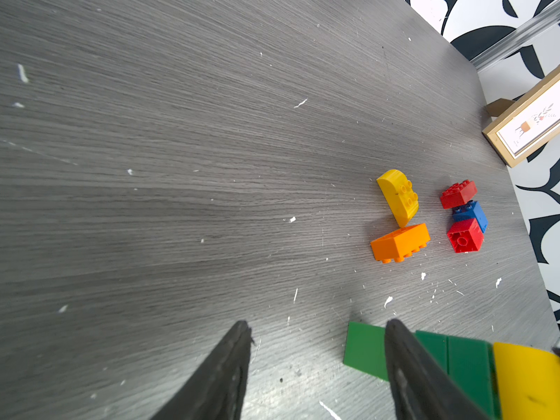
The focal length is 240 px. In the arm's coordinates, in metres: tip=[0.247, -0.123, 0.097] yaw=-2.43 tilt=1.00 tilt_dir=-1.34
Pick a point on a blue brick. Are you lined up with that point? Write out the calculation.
Blue brick: at (467, 212)
Where the gripper would land if it went straight down: (242, 322)
Gap right in the picture ≈ 0.329 m
Gap up in the picture ≈ 0.129 m
Picture right, in the arm's axes = (cos(yaw), sin(yaw)) = (cos(-2.43), sin(-2.43)) = (-0.757, -0.653)
Picture up, in the arm's axes = (-sin(yaw), cos(yaw)) = (0.653, -0.757)
Move = gap right * picture right + gap up * picture up = 0.329 * (-0.757, -0.653) + 0.129 * (0.653, -0.757) = (-0.165, -0.312) m
Goal = tip + move = (0.247, -0.123) + (-0.165, -0.312) = (0.082, -0.435) m
Length of the move = sqrt((-0.165)^2 + (-0.312)^2) = 0.353 m
Lined up (within 0.02 m)? 0.353 >= 0.02, so no
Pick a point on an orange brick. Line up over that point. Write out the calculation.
Orange brick: at (402, 242)
Where the gripper would land if it went straight down: (242, 322)
Gap right in the picture ≈ 0.141 m
Gap up in the picture ≈ 0.061 m
Picture right, in the arm's axes = (cos(yaw), sin(yaw)) = (cos(-2.43), sin(-2.43)) = (-0.757, -0.653)
Picture up, in the arm's axes = (-sin(yaw), cos(yaw)) = (0.653, -0.757)
Move = gap right * picture right + gap up * picture up = 0.141 * (-0.757, -0.653) + 0.061 * (0.653, -0.757) = (-0.067, -0.138) m
Goal = tip + move = (0.247, -0.123) + (-0.067, -0.138) = (0.180, -0.261) m
Length of the move = sqrt((-0.067)^2 + (-0.138)^2) = 0.153 m
Lined up before the move (within 0.02 m)? 0.153 >= 0.02, so no
